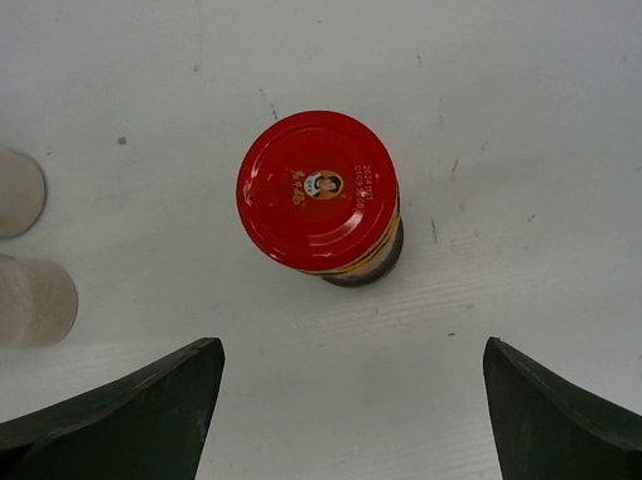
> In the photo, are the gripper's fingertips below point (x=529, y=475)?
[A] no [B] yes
A
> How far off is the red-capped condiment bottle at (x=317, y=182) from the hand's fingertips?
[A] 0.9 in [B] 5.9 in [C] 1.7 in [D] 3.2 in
D
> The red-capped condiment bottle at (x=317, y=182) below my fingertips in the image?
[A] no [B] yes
A
